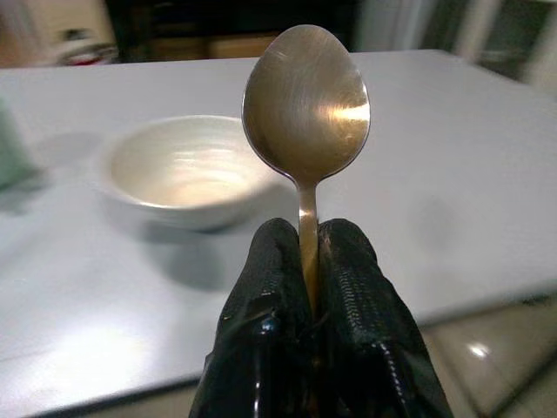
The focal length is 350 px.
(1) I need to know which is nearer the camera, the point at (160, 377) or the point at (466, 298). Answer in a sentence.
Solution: The point at (160, 377) sits closer.
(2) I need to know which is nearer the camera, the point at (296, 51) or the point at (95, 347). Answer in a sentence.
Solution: The point at (296, 51) sits closer.
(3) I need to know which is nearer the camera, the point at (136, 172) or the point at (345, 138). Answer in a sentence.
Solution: The point at (345, 138) sits closer.
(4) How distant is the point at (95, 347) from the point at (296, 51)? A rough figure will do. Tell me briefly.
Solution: About 9 in.
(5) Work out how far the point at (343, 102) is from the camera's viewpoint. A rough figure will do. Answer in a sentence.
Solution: The depth is 5 in.
